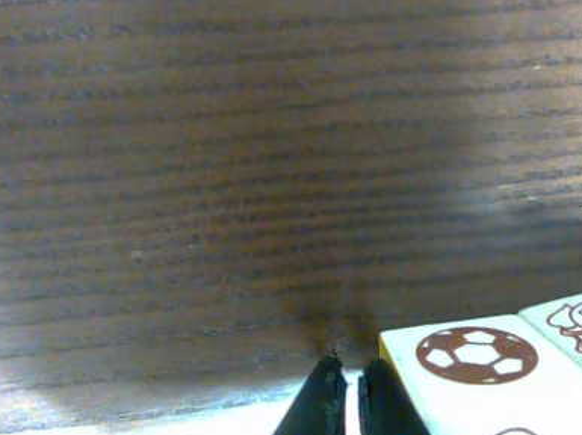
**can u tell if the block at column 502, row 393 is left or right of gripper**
right

